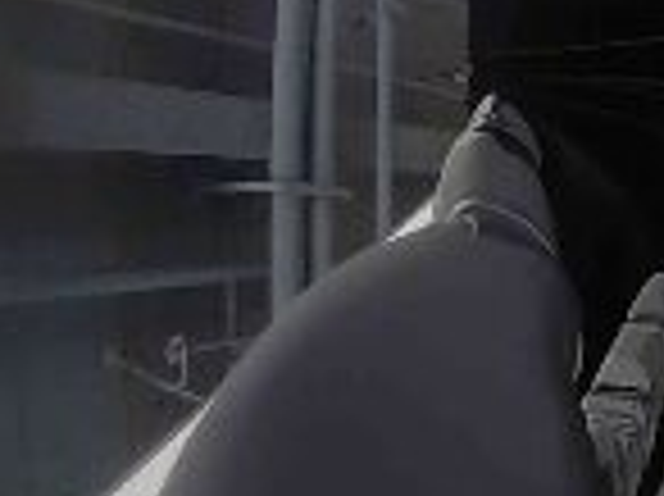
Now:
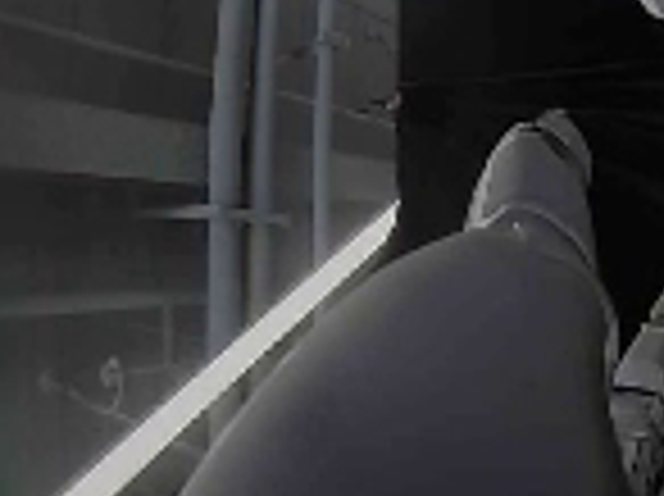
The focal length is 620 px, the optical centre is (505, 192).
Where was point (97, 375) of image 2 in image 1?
[162, 352]
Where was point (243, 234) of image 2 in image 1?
[305, 208]
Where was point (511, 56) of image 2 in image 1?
[590, 25]
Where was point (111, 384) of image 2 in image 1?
[176, 361]
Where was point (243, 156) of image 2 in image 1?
[305, 130]
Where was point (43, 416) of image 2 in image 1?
[107, 395]
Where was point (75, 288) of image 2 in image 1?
[138, 267]
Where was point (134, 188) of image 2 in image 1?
[196, 165]
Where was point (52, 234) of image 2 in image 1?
[114, 214]
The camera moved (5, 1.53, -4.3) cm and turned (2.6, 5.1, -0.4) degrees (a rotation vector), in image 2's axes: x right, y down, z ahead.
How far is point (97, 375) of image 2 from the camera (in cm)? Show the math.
Match in image 1: (162, 352)
Lens distortion: too large to triangulate
Depth by eye ~ 196.0 cm
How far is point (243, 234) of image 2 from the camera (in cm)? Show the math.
Match in image 1: (305, 208)
Lens distortion: too large to triangulate
Depth by eye ~ 213.1 cm
